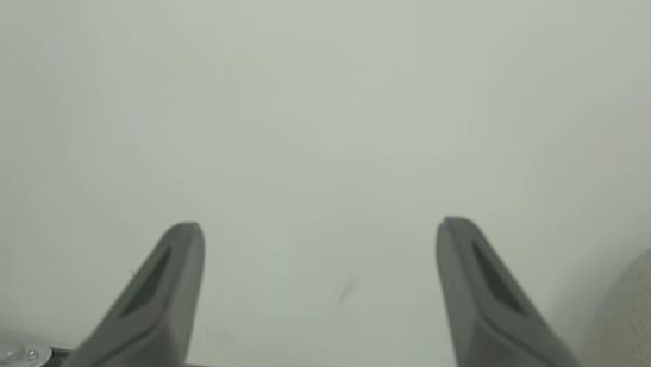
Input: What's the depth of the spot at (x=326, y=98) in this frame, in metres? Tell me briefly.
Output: 0.58 m, roughly.
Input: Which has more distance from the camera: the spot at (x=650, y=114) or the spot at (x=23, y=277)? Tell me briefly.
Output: Farther: the spot at (x=23, y=277)
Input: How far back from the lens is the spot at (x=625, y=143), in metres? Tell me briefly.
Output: It's roughly 0.54 m from the lens.
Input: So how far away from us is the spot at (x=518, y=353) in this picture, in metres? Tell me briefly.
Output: It's 0.08 m away.
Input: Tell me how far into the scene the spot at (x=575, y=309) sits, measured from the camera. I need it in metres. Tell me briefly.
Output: 0.63 m or so.
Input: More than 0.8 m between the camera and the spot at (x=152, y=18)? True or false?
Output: False
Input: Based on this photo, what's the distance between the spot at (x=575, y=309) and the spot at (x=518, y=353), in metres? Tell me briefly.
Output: The distance is about 0.60 m.
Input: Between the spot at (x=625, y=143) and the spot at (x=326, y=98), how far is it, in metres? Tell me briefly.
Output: About 0.27 m.
